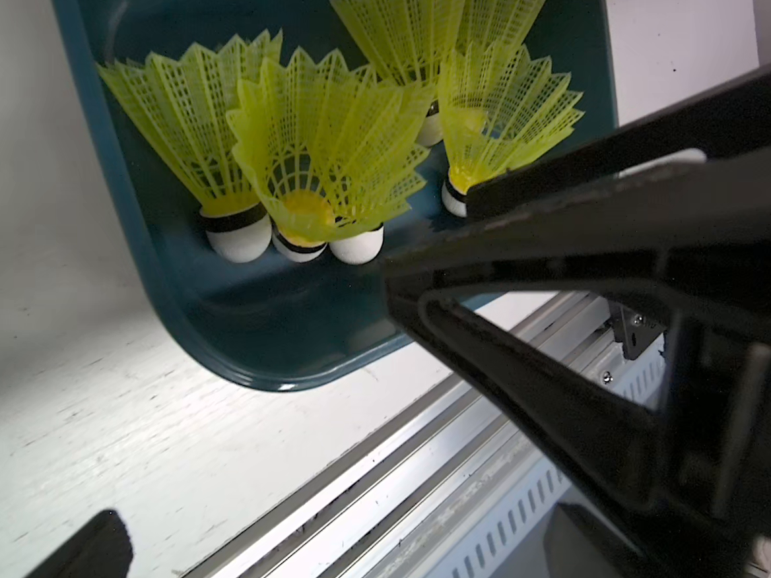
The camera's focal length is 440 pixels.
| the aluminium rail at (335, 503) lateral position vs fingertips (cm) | left 0.5 |
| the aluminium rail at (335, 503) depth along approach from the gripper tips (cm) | 9.4 |
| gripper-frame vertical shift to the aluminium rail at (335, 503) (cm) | down 11.4 |
